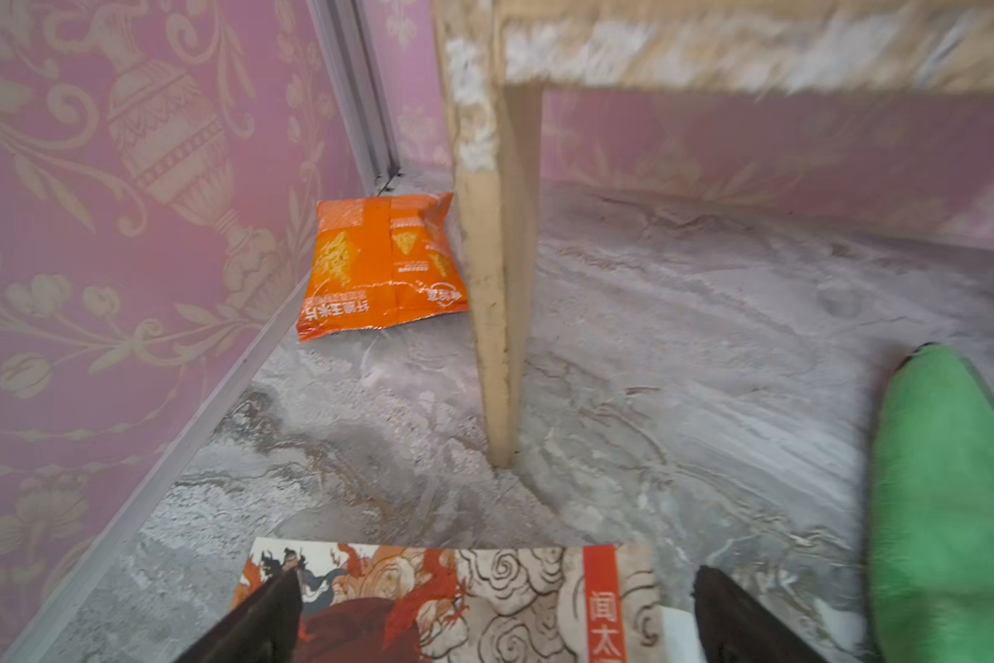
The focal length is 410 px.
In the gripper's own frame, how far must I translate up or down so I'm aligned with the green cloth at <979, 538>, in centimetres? 8.3 cm down
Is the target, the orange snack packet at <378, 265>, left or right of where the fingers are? left
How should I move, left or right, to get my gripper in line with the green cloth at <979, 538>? right
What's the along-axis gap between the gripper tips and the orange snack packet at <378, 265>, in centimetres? 24.0 cm
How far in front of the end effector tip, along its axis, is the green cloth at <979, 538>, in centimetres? 8.6 cm
